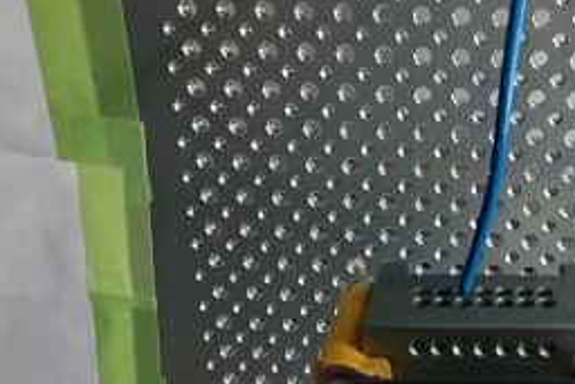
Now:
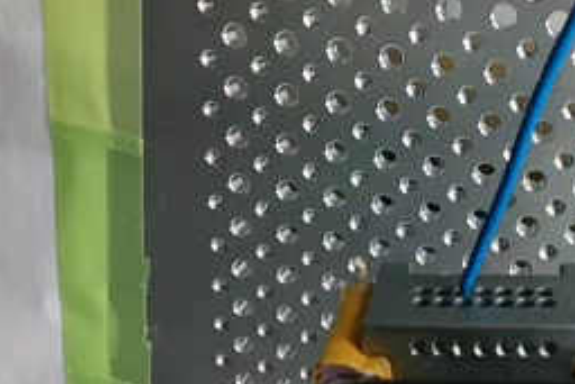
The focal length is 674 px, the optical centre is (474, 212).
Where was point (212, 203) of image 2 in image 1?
[206, 336]
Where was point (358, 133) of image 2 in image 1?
[302, 281]
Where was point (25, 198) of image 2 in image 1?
[75, 345]
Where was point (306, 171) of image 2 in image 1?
[269, 309]
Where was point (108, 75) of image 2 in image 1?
[130, 260]
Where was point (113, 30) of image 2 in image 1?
[132, 231]
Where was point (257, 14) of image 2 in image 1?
[227, 213]
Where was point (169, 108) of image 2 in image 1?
[173, 277]
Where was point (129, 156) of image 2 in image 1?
[147, 310]
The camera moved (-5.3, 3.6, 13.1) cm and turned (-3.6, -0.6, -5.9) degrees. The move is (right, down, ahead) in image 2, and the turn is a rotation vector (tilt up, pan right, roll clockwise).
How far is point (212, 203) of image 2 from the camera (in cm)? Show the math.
In image 1: (206, 336)
Lens distortion: small
With the camera's turn undone = (206, 336) rotated by (3.6, 0.6, 5.9) degrees = (207, 265)
Disparity in y = 265 - 203 = 62 px
Pixels from centre = 265 - 212 = 53 px
Depth = (focal length × move down - pixels from centre × move ahead) / disparity = (674 × 3.6 - 53 × 13.1) / 62 = (2426.4 - 694.3) / 62 = 1732.1 / 62 = 27.9 cm
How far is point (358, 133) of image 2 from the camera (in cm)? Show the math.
In image 1: (302, 281)
Lens distortion: small
With the camera's turn undone = (302, 281) rotated by (3.6, 0.6, 5.9) degrees = (306, 221)
Disparity in y = 221 - 133 = 88 px
Pixels from centre = 221 - 212 = 9 px
Depth = (focal length × move down - pixels from centre × move ahead) / disparity = (674 × 3.6 - 9 × 13.1) / 88 = (2426.4 - 117.9) / 88 = 2308.5 / 88 = 26.2 cm
